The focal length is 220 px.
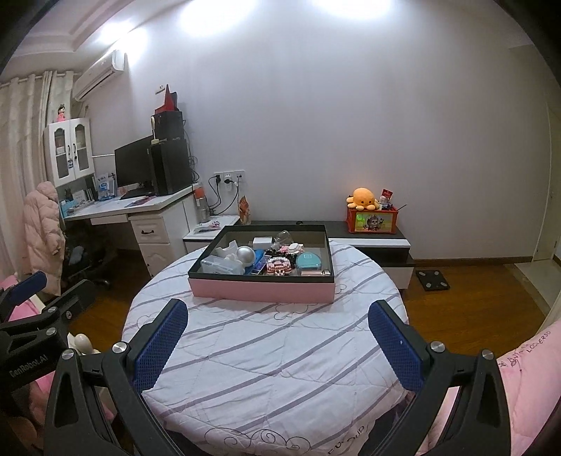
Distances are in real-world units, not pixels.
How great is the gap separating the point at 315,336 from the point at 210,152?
4.973ft

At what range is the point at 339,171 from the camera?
139.2 cm

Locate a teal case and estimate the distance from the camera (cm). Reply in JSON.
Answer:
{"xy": [309, 261], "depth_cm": 44.5}

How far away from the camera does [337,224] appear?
1.469 meters

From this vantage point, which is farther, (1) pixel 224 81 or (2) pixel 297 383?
(1) pixel 224 81

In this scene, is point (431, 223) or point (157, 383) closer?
point (157, 383)

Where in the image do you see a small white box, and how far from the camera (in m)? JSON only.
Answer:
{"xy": [262, 241], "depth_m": 0.562}

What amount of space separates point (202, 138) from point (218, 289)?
55.64 inches

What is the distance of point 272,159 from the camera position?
1430mm

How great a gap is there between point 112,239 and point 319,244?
2.619m

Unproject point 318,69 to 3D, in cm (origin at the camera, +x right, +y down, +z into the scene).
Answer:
(28.1, -114.0, 109.6)

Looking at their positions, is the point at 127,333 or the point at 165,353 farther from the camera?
the point at 127,333

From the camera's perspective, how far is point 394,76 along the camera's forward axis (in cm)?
100.4

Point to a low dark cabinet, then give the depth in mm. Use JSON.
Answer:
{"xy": [371, 237], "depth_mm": 1263}

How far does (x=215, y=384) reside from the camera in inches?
9.38

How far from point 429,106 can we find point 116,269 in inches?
125.70

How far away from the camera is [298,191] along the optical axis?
150.2 centimetres

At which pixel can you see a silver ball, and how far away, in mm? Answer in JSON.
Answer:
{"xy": [245, 254], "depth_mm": 458}

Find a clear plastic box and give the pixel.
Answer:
[218,265]

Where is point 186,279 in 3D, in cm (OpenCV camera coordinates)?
(-21.1, 9.1, 46.8)

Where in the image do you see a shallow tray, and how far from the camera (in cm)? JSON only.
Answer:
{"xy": [261, 292], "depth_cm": 38.4}

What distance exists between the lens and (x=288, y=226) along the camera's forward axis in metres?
0.576

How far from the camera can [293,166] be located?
56.31 inches
